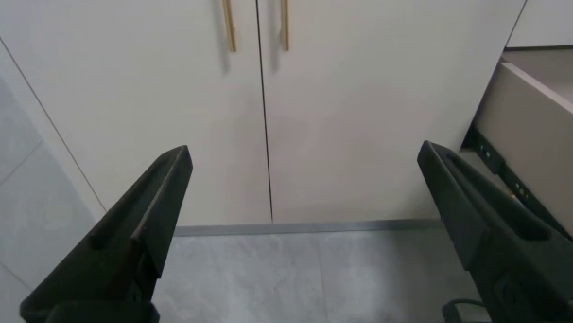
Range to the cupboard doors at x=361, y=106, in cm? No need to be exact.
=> approx. 56 centimetres
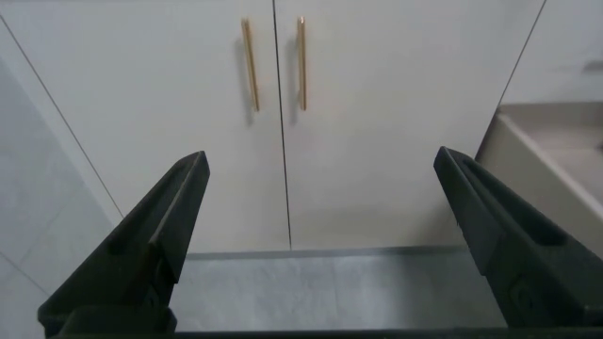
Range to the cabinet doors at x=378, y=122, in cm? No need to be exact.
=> approx. 57 centimetres
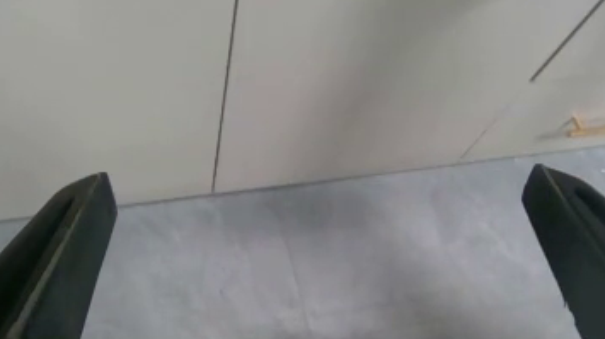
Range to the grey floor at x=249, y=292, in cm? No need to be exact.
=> approx. 84 centimetres
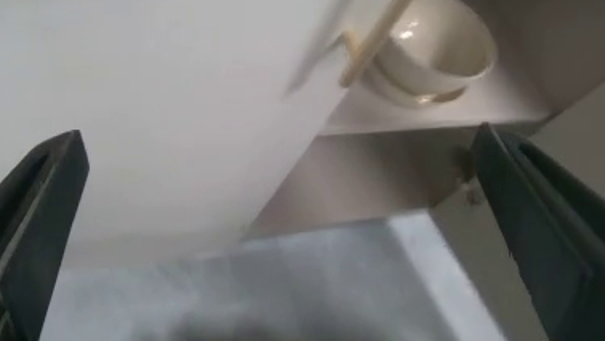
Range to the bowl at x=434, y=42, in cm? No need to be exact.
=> approx. 71 centimetres
